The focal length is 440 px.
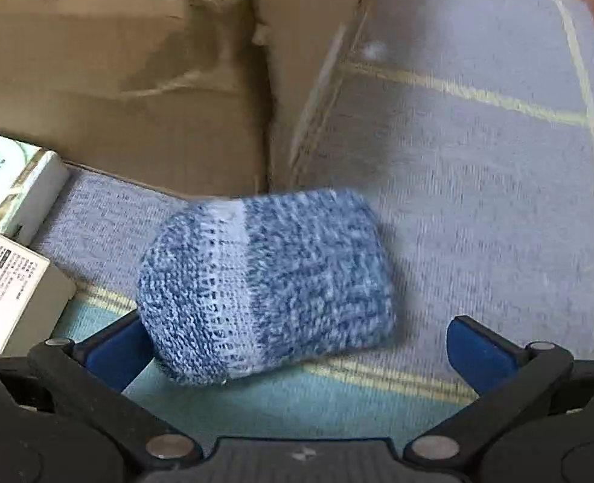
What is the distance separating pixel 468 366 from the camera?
0.377 ft

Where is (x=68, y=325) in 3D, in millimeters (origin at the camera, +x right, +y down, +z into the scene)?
(-87, 33, 153)

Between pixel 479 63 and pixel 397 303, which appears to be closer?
pixel 397 303

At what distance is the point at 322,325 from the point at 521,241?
0.309 ft

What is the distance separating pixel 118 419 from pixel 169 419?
8.1cm

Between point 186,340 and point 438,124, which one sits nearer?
point 186,340

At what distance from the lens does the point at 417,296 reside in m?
0.157

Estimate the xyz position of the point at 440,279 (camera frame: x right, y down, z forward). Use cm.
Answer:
(5.3, 1.4, 16.0)

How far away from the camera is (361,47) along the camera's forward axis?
0.223 metres

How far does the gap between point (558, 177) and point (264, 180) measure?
13.6cm

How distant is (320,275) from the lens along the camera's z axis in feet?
0.418

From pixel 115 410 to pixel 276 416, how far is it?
81 millimetres

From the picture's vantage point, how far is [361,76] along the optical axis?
212 millimetres

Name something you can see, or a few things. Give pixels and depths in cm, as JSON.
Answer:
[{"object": "blue knitted roll", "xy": [265, 282], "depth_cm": 12.3}, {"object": "green pack", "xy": [3, 179], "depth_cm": 16.3}, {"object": "cardboard box", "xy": [175, 40], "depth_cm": 9.7}]

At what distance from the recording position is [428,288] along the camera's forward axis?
15.8cm

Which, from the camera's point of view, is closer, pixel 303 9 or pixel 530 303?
pixel 303 9

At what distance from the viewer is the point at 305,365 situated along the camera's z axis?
0.480ft

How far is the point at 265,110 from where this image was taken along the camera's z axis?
118 millimetres
